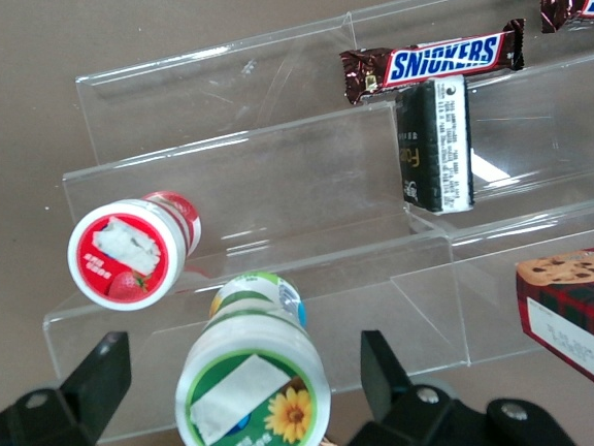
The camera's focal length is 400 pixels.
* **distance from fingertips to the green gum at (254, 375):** 2.2 centimetres
